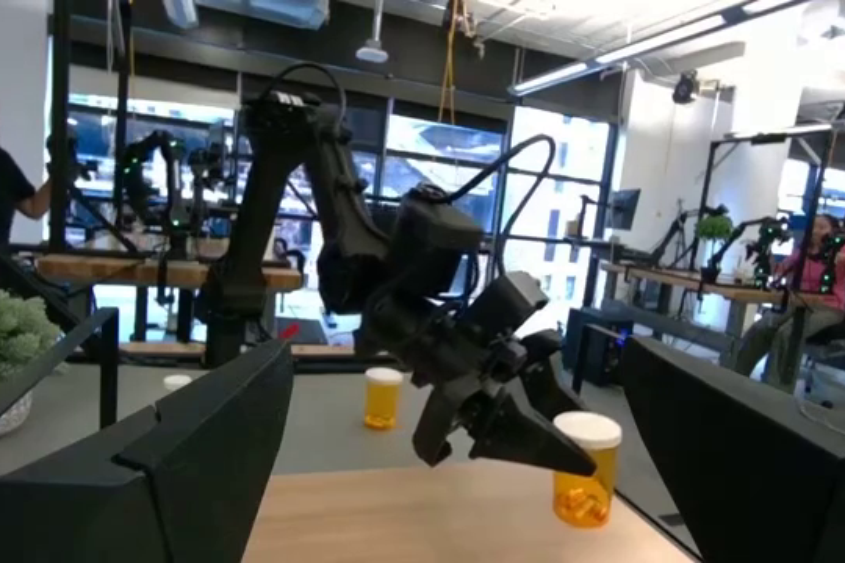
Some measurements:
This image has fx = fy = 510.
- Where is the white cap seen at 589,429 left-right relative to the gripper fingers, and how far?
- Right by 10.7 cm.
- My hand camera: how far up or down to the white cap seen at 589,429 from my aim?
- Down by 16.9 cm.
- With 38 cm more along my pointing direction, would I still be short of the white cap seen at 589,429?
- No.
